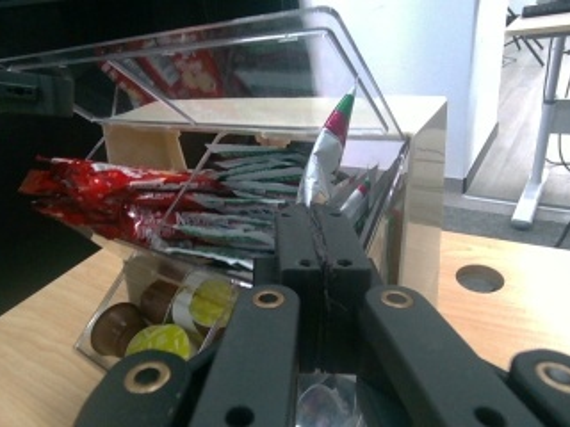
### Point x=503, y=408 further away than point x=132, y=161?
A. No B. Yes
A.

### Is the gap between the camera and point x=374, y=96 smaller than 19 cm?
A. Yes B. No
A.

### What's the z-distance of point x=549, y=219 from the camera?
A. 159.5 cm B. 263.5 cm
A.

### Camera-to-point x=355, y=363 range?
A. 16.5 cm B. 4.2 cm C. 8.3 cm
C.

